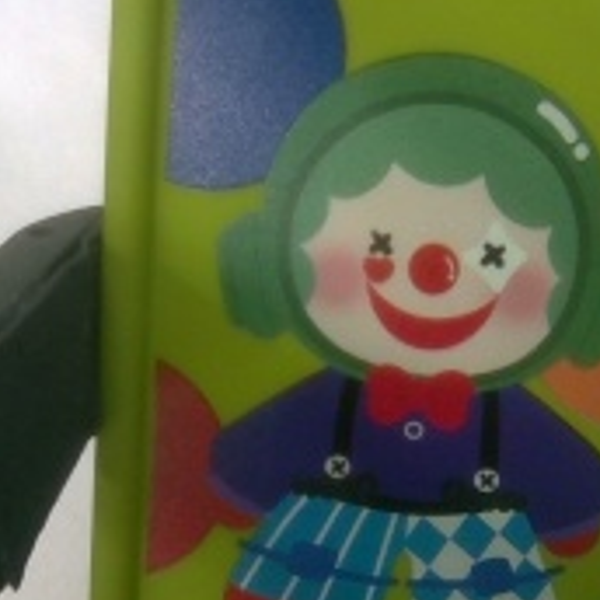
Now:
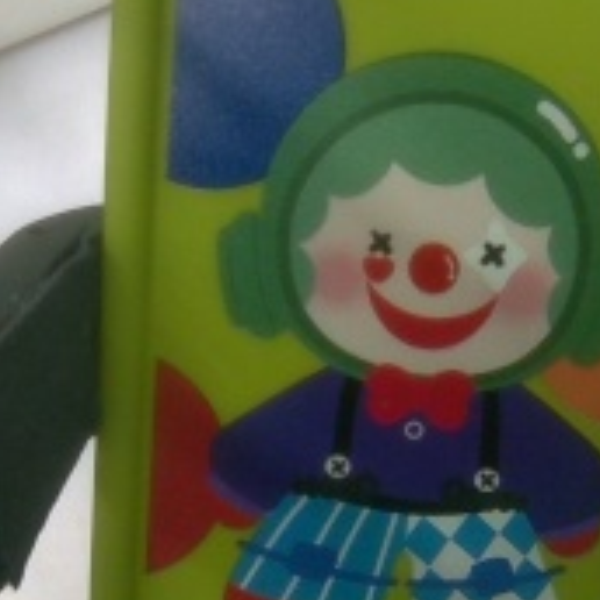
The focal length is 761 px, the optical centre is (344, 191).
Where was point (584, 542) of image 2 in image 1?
moved
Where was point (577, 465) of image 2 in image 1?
moved
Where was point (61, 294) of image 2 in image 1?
on the gripper
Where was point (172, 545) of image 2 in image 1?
moved
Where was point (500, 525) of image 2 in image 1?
moved
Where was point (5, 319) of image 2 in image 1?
on the gripper
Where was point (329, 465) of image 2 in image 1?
moved
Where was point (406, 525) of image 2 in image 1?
moved
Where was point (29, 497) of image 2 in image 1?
on the gripper
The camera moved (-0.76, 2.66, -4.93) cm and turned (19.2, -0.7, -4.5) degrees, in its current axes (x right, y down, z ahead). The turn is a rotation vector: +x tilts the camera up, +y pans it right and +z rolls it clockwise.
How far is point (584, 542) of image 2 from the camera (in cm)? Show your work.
Match in image 1: it moved, so can't triangulate
Depth by eye ≈ 8.7 cm
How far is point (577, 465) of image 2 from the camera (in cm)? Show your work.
Match in image 1: it moved, so can't triangulate
Depth by eye ≈ 8.5 cm
